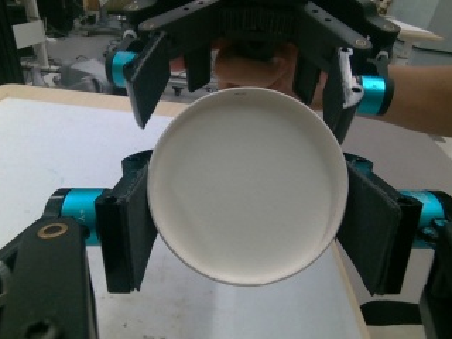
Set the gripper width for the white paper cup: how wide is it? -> about 55 mm
